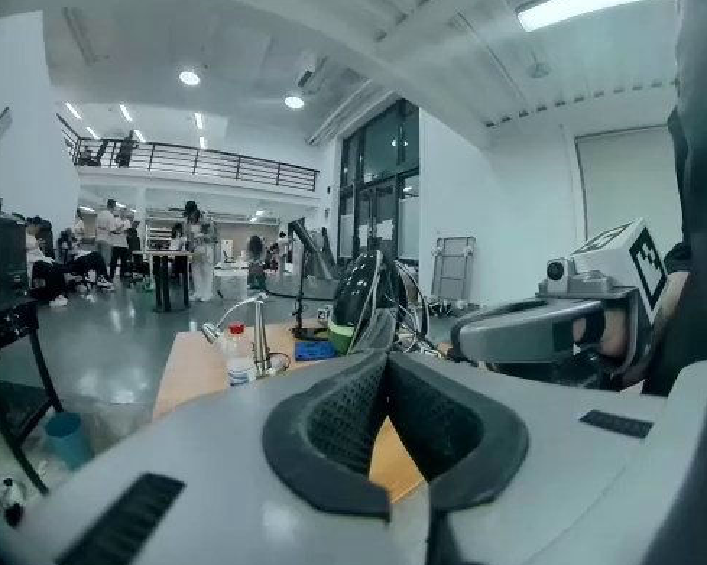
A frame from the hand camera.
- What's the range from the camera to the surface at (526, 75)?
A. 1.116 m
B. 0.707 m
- A
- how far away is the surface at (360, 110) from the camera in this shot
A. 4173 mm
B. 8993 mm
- A
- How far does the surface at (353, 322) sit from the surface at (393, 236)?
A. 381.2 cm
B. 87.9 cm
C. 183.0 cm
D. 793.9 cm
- A
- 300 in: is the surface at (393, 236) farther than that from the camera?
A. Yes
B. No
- B
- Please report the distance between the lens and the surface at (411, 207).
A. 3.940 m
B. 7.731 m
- A
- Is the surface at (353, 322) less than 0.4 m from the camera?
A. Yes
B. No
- B
